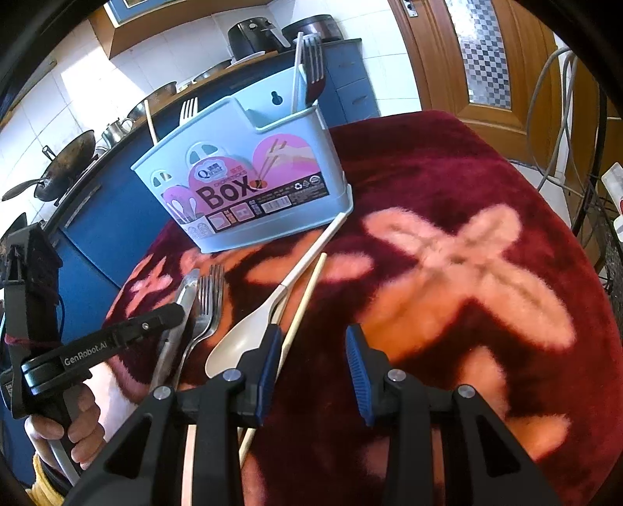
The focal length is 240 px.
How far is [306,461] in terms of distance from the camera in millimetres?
94

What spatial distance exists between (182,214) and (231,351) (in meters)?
0.158

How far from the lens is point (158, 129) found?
1.600 ft

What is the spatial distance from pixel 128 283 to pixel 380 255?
1.241ft

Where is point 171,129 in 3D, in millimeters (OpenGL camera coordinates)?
(-411, 411, -516)

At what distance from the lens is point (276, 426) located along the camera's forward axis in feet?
0.367

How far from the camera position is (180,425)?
0.061m

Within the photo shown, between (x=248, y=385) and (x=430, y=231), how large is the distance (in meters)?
0.162

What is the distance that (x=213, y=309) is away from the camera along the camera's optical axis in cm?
18.5

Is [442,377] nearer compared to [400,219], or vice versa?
[442,377]

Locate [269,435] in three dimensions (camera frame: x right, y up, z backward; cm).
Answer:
(-2.4, -9.2, -10.9)

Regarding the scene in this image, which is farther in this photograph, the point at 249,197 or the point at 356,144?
the point at 356,144

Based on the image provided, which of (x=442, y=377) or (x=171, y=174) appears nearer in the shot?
(x=442, y=377)

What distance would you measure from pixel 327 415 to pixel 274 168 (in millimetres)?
178

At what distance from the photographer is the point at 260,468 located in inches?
3.79

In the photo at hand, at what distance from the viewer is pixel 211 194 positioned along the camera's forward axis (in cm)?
19.6

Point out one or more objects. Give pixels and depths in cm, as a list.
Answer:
- knife (182, 304): 18.5 cm
- light blue utensil box (249, 187): 19.2 cm
- chopstick (304, 307): 15.6 cm
- cream spoon (249, 334): 14.8 cm

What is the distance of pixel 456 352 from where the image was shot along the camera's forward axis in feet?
0.334
